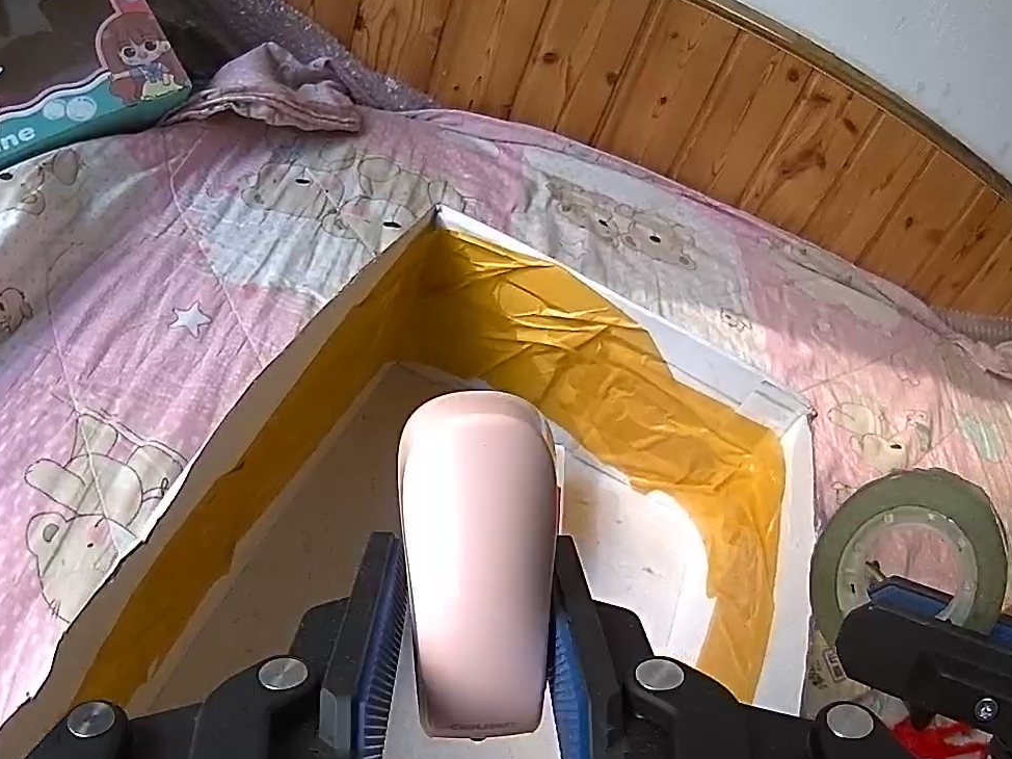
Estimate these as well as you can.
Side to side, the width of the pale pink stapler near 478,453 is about 2.2 cm.
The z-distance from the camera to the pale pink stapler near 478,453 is 9.3 cm.
